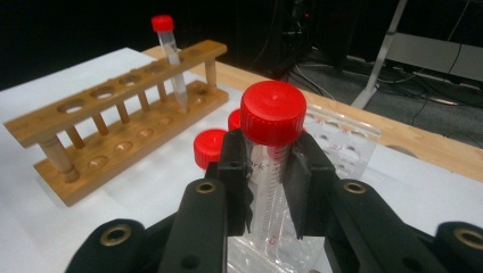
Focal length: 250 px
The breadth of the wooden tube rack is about 3.6 in.
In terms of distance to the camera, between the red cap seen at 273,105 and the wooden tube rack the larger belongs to the wooden tube rack.
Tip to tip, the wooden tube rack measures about 9.3 in.
